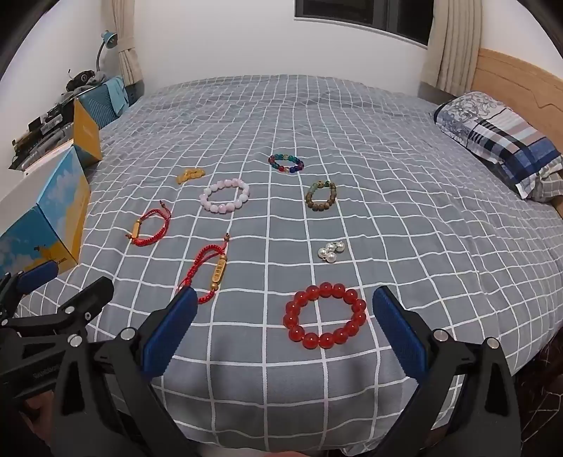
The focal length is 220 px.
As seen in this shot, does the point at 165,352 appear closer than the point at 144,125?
Yes

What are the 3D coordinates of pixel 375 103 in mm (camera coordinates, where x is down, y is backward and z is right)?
(-580, -819, 406)

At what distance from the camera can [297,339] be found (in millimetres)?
168

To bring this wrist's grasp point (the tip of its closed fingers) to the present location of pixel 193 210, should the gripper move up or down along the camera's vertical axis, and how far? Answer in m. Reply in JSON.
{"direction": "up", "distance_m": 0.063}

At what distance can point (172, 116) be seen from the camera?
27.57 inches

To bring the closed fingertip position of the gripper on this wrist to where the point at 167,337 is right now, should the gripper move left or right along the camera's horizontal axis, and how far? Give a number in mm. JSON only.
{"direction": "left", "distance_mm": 50}

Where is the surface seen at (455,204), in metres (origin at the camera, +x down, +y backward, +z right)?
(-0.049, -0.327, 0.328)

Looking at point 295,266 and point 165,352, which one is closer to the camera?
point 165,352

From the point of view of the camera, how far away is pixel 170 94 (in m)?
0.874

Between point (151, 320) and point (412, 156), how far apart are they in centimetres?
58.1

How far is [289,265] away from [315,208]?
103 millimetres

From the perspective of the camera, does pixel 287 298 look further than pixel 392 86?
No

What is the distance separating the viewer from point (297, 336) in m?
0.169

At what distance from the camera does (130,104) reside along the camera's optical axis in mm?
932

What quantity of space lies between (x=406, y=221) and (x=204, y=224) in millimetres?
289

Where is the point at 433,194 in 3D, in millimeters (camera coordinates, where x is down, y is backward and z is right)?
(-66, -344, 279)

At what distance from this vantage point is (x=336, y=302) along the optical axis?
0.660ft

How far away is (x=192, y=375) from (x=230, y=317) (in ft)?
0.220

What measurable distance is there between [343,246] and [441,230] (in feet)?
0.586

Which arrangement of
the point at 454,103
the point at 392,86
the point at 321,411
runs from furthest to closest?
1. the point at 392,86
2. the point at 454,103
3. the point at 321,411

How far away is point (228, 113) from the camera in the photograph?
685mm

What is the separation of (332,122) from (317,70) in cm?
62.3

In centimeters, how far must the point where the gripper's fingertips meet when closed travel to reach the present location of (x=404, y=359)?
7.9

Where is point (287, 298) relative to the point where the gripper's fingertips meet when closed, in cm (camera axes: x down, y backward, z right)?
(3.1, -7.4, -0.1)

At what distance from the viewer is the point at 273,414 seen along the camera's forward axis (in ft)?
0.401

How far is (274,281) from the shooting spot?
218 millimetres

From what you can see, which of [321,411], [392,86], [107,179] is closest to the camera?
[321,411]
